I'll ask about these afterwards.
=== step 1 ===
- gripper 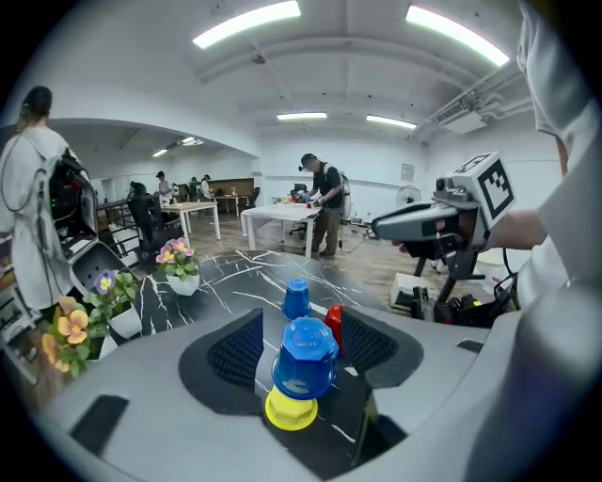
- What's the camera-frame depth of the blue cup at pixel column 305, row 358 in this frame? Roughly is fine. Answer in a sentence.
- The depth at the blue cup at pixel column 305, row 358 is 10 centimeters.
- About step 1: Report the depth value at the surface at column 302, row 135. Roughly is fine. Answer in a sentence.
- In camera coordinates, the surface at column 302, row 135 has a depth of 378 centimeters.
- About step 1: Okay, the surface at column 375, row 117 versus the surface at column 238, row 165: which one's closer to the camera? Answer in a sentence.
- Measured from the camera, the closer of the surface at column 375, row 117 and the surface at column 238, row 165 is the surface at column 375, row 117.
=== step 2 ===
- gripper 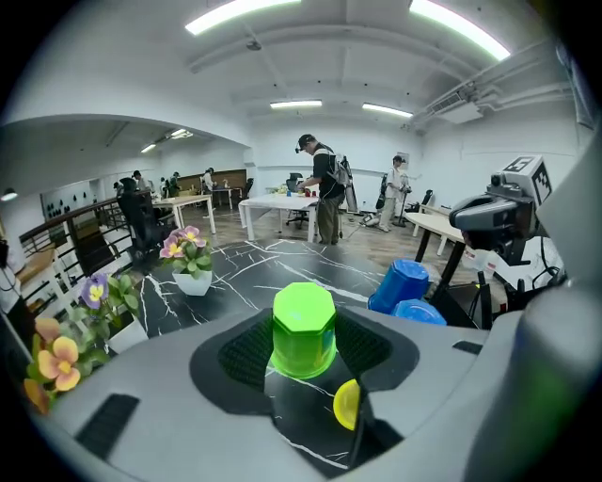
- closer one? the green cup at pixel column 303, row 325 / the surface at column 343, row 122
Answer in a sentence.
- For the green cup at pixel column 303, row 325 versus the surface at column 343, row 122, closer to the camera is the green cup at pixel column 303, row 325.
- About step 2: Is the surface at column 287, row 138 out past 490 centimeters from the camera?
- no
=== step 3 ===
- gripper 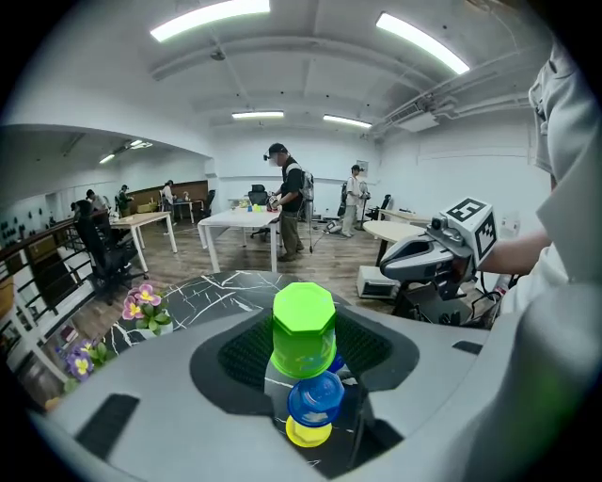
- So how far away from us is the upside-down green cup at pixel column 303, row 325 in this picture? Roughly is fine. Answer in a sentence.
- The upside-down green cup at pixel column 303, row 325 has a depth from the camera of 8 centimeters.
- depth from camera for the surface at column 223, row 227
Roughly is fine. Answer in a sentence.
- The surface at column 223, row 227 is at a depth of 153 centimeters.
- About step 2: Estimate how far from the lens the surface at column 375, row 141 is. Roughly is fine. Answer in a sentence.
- By my estimate, the surface at column 375, row 141 is 343 centimeters from the camera.
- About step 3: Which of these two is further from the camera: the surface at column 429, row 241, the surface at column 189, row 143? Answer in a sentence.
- Out of the surface at column 429, row 241 and the surface at column 189, row 143, the one further from the camera is the surface at column 189, row 143.
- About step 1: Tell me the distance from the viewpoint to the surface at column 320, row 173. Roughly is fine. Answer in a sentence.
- The surface at column 320, row 173 lies at roughly 173 centimeters from the camera.
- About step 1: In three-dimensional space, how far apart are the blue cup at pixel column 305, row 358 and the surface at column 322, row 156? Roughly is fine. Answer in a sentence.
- The vector from the blue cup at pixel column 305, row 358 to the surface at column 322, row 156 has a length of 467 centimeters.
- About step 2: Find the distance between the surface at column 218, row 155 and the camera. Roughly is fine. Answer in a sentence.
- Along the camera's viewing axis, the surface at column 218, row 155 is 394 centimeters out.
